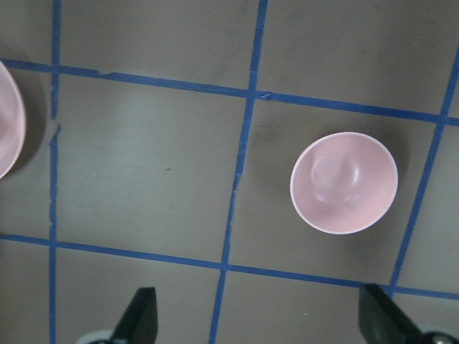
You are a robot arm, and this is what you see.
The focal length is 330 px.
How much approach distance remains between the fingertips and the pink plate located at 345,175?
(a) 16 cm
(b) 80 cm
(c) 47 cm
(d) 27 cm
d
the move, not forward, that aims the claw at the pink plate located at 345,175?
(a) left by 13 cm; down by 3 cm
(b) left by 13 cm; up by 3 cm
(c) right by 13 cm; down by 3 cm
(d) right by 13 cm; up by 3 cm
d
